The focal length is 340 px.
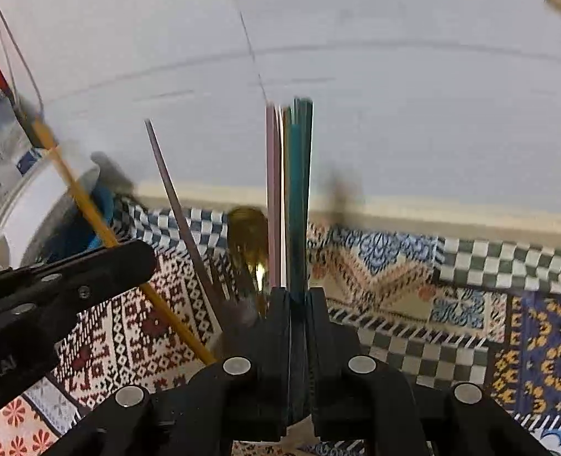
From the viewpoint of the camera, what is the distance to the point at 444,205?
0.29m

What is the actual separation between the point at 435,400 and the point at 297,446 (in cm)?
20.8

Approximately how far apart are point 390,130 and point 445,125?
4.6 centimetres

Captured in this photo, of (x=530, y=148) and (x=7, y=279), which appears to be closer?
(x=7, y=279)

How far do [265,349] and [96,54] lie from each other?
1.134ft

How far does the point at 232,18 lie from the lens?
0.22m

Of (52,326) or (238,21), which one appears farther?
(238,21)

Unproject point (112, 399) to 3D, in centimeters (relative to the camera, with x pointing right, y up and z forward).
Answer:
(-4.0, -4.1, 6.7)

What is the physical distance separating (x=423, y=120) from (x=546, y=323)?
0.21 m

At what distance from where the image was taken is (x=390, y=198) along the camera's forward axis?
1.025ft

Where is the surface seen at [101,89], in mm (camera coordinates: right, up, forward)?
(-203, 153, 323)

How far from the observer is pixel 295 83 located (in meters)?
0.25

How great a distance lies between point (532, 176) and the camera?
23.1cm

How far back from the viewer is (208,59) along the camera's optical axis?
259mm

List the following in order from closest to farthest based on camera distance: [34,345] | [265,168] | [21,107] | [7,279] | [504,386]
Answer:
[34,345]
[7,279]
[504,386]
[265,168]
[21,107]

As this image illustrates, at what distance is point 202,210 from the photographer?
0.40m

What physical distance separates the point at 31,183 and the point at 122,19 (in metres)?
0.19

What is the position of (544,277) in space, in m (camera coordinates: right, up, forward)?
(0.252, -0.051, 0.253)

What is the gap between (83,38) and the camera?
27.2cm

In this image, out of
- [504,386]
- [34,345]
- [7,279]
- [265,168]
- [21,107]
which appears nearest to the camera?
[34,345]

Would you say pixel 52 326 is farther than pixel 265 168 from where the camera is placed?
No

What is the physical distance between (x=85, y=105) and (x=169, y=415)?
404 millimetres

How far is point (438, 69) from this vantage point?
20.2cm
